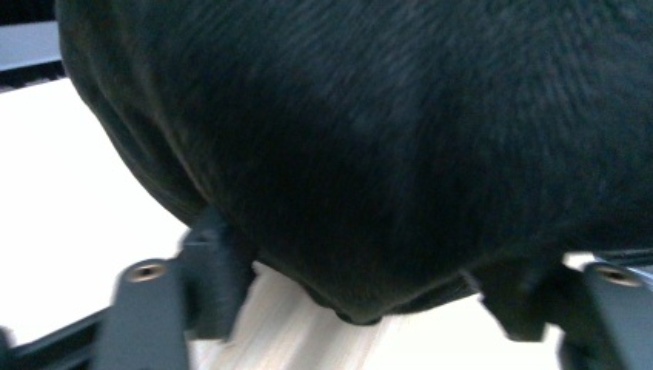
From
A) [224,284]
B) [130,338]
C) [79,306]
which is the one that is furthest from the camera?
[79,306]

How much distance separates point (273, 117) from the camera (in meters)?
0.07

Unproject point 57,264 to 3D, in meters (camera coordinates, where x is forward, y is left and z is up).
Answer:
(0.211, 0.171, -0.051)

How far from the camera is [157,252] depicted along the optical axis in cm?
22.9

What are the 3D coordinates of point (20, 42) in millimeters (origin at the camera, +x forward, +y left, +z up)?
(1320, 1210, 565)

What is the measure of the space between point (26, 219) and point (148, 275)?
241mm

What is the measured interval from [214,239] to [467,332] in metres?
0.20

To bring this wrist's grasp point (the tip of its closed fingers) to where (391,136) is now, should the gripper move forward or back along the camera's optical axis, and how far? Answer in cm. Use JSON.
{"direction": "back", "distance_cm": 4.1}

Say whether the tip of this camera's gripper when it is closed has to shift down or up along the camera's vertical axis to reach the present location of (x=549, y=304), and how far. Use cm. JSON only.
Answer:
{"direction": "down", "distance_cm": 2.1}

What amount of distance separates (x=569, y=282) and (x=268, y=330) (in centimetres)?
16.4

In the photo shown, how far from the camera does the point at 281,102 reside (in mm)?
71

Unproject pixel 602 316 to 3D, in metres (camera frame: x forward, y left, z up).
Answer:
(0.060, -0.051, -0.024)

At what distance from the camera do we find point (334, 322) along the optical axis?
0.675ft

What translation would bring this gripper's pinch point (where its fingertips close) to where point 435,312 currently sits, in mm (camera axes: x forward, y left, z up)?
(110, -63, -79)

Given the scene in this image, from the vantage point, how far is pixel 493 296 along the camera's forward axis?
0.268ft

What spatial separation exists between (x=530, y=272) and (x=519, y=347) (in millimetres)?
178

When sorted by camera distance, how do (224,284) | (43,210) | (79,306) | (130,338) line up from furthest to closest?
1. (43,210)
2. (79,306)
3. (224,284)
4. (130,338)

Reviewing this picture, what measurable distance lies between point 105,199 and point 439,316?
10.38 inches

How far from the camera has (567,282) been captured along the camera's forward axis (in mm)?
74

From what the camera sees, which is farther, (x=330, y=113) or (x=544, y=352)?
(x=544, y=352)

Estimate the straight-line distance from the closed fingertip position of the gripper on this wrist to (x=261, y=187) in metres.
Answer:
0.04

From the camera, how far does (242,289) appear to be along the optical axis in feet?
0.27

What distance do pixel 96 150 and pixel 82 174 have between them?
1.54 inches

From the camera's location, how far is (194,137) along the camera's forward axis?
0.237ft

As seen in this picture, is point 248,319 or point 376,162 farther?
point 248,319

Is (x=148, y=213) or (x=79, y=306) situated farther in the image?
(x=148, y=213)

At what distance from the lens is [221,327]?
0.247ft
